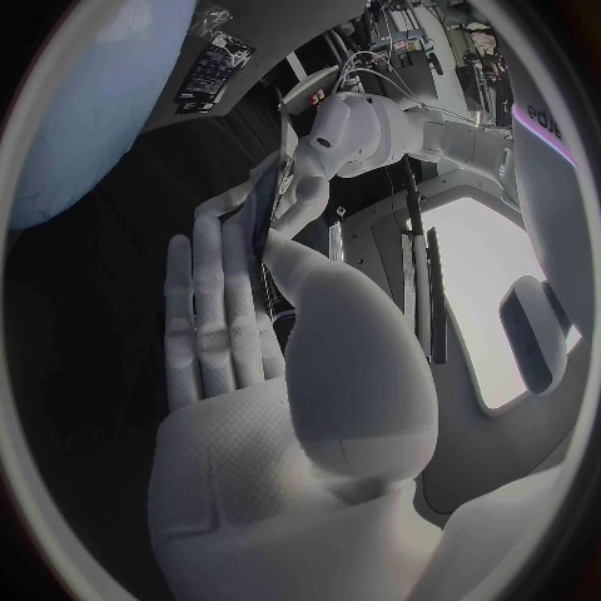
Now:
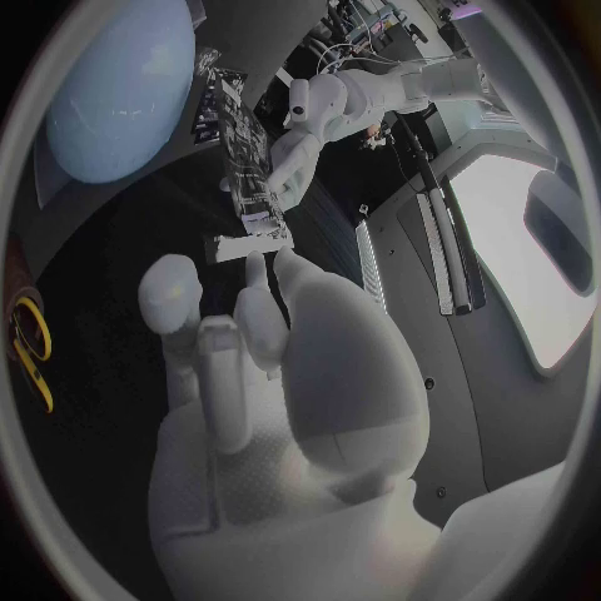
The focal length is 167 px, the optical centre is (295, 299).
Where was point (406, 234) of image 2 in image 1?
[377, 249]
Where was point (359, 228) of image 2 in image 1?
[333, 228]
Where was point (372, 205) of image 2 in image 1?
[349, 209]
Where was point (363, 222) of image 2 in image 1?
[338, 223]
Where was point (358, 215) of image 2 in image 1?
[334, 216]
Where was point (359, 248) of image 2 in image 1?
[330, 249]
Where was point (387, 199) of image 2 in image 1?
[365, 208]
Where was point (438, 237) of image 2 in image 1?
[414, 285]
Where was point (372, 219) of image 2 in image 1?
[347, 223]
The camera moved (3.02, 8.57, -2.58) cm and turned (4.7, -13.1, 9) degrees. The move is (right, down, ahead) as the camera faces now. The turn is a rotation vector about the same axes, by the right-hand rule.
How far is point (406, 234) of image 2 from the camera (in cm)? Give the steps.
In image 1: (377, 249)
Lens distortion: too large to triangulate
Depth ≈ 182.2 cm
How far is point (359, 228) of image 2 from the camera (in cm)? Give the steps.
In image 1: (333, 228)
Lens distortion: too large to triangulate
Depth ≈ 274.5 cm
